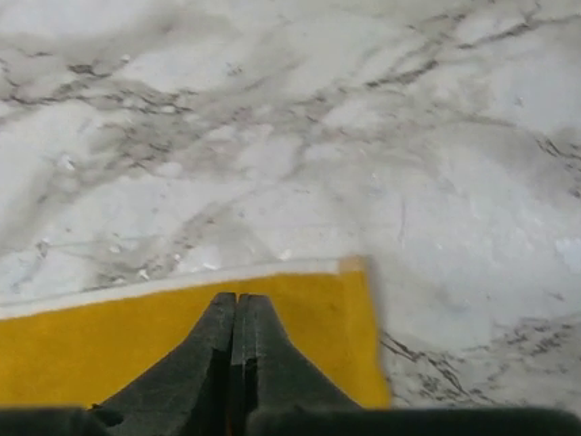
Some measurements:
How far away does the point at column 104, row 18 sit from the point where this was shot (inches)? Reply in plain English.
Looking through the camera, the point at column 104, row 18 is about 11.5 inches away.
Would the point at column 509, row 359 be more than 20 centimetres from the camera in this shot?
yes
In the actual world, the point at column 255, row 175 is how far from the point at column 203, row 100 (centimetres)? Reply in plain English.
A straight line from the point at column 255, row 175 to the point at column 203, row 100 would be 4.4 centimetres long.
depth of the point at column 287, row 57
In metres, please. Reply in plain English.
Along the camera's viewing axis, the point at column 287, row 57 is 0.268 metres out.
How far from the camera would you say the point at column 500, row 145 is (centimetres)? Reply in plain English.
In this image, the depth of the point at column 500, row 145 is roughly 24.5 centimetres.
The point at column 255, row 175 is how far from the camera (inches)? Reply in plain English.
In camera coordinates, the point at column 255, row 175 has a depth of 10.5 inches.
